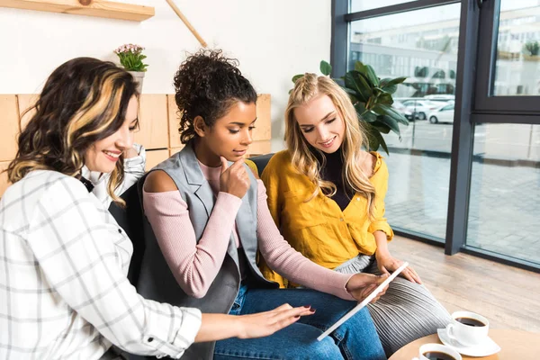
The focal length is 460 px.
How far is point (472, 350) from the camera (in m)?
1.021
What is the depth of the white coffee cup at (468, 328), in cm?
103.6
